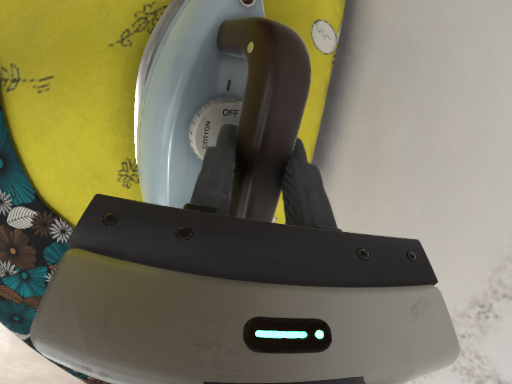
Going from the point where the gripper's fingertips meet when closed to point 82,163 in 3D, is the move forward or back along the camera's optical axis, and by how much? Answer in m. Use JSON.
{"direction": "forward", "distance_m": 0.048}

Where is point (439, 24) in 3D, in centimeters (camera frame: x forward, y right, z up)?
(17.9, 20.8, 18.9)

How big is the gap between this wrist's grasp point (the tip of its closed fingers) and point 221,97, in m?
0.044

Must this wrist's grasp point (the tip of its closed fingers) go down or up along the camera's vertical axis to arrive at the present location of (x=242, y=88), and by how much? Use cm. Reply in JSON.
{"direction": "up", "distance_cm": 4.3}

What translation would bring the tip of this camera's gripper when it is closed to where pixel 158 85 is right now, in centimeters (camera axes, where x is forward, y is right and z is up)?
(-0.3, -6.8, 4.2)

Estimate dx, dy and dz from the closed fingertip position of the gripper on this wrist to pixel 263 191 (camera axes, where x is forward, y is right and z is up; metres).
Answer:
(-0.018, 0.002, -0.029)

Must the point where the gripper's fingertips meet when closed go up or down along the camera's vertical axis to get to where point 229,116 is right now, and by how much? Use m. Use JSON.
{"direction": "up", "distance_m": 0.021}

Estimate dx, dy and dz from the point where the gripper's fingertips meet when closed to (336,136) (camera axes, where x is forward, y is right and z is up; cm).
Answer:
(22.3, 12.6, 5.9)

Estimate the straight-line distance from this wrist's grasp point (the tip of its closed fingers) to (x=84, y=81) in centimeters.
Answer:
16.4

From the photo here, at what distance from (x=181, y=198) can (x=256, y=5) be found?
0.494 feet

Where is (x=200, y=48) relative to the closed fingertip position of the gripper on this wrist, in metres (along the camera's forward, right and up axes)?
(-0.018, -0.036, 0.059)

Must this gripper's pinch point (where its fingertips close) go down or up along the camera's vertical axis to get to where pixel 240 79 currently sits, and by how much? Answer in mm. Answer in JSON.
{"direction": "up", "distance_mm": 48}

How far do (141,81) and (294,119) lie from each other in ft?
0.431

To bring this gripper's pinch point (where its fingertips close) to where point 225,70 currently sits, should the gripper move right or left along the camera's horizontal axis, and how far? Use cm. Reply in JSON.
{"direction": "left", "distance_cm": 2.2}

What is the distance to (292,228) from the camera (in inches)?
2.71

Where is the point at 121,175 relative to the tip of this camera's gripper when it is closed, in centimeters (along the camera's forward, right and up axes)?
(7.9, -14.1, -1.2)

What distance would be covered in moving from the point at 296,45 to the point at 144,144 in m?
0.126

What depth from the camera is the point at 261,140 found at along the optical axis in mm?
114

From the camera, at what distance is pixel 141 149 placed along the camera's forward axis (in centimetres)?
17.5

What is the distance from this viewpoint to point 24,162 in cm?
15.9
